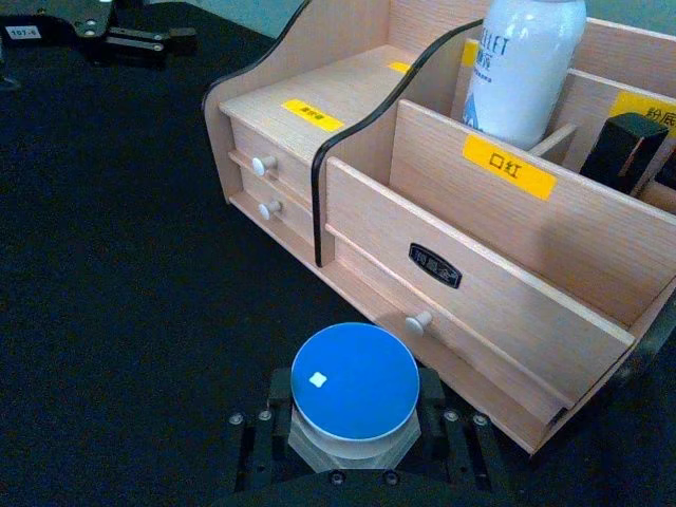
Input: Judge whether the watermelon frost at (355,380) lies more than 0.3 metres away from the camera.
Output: no
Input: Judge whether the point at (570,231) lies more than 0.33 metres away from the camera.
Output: no
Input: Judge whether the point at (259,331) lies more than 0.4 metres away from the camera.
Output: no
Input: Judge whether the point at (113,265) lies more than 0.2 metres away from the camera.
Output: yes
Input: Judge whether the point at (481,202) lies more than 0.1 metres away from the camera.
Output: yes
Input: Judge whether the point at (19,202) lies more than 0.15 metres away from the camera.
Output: yes
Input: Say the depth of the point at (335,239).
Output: 0.266 metres
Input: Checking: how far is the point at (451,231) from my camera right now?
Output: 0.183 metres
